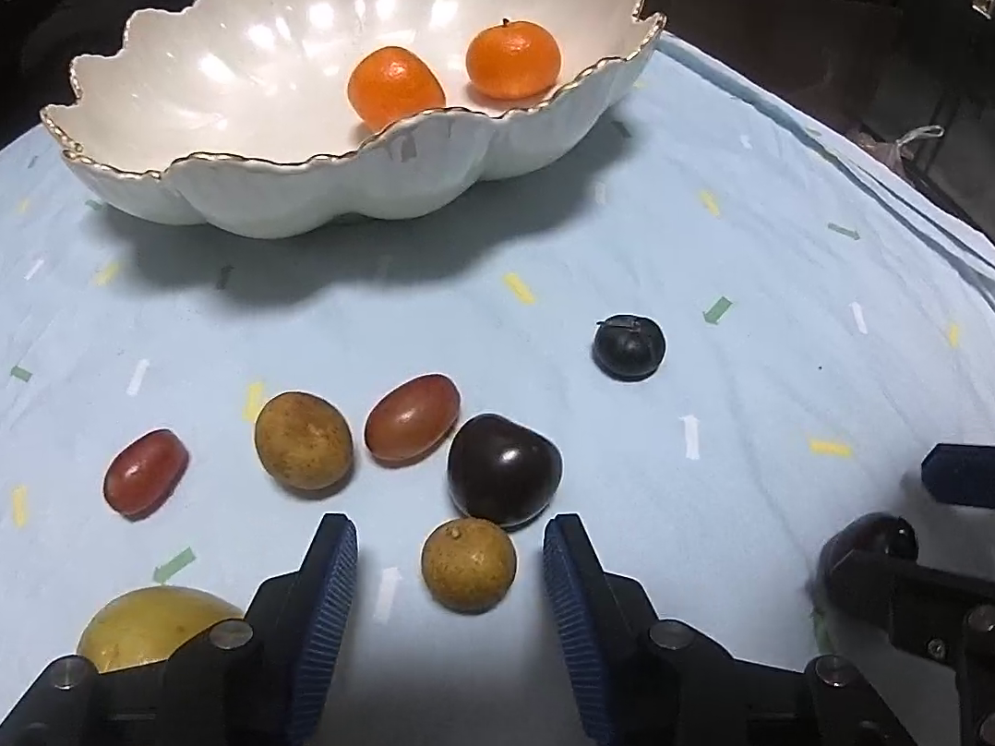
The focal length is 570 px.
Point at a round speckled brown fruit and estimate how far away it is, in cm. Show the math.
Location: (303, 442)
Endpoints: (290, 392), (318, 495)
Span in pixels = √((318 - 290)² + (495 - 392)²) = 107 px
Real span ≈ 2.8 cm
Depth = focal length × real span / span in pixels = 570 × 2.8 / 107 = 14.9 cm
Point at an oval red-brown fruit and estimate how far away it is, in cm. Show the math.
Location: (411, 417)
Endpoints: (368, 451), (458, 391)
Span in pixels = √((458 - 368)² + (451 - 391)²) = 108 px
Real span ≈ 3.0 cm
Depth = focal length × real span / span in pixels = 570 × 3.0 / 108 = 15.8 cm
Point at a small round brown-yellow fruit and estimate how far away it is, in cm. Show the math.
Location: (468, 565)
Endpoints: (420, 565), (516, 565)
Span in pixels = 516 - 420 = 96 px
Real span ≈ 2.2 cm
Depth = focal length × real span / span in pixels = 570 × 2.2 / 96 = 13.1 cm
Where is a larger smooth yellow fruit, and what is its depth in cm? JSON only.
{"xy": [146, 630], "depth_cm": 9.3}
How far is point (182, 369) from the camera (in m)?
0.181
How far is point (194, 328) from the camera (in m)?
0.192
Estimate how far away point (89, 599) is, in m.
0.135
